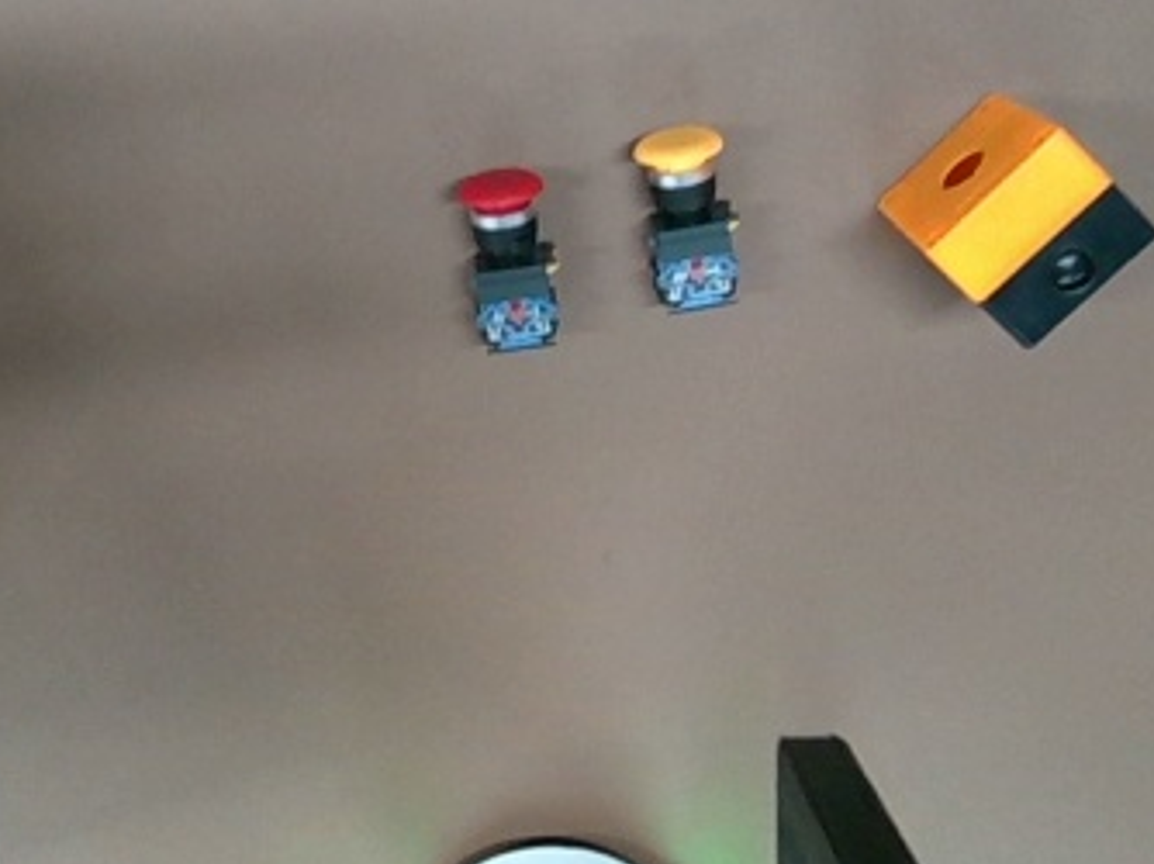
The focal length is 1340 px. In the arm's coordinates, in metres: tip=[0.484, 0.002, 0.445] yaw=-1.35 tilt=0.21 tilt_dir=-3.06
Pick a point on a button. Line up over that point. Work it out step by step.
Button: pixel (499, 250)
Going straight down, the gripper lands at: (464, 85)
Gap right in the picture ≈ 0.014 m
Gap up in the picture ≈ -0.070 m
Picture right, in the arm's axes = (cos(yaw), sin(yaw)) = (cos(-1.35), sin(-1.35)) = (0.219, -0.976)
Picture up, in the arm's axes = (-sin(yaw), cos(yaw)) = (0.976, 0.219)
Move = gap right × picture right + gap up × picture up = 0.014 × (0.219, -0.976) + (-0.070) × (0.976, 0.219) = (-0.065, -0.029) m
Goal = tip + move = (0.484, 0.002) + (-0.065, -0.029) = (0.419, -0.027) m
Length of the move = √((-0.065)² + (-0.029)²) = 0.071 m
Lined up to begin with (within 0.02 m)? 0.071 ≥ 0.02, so no
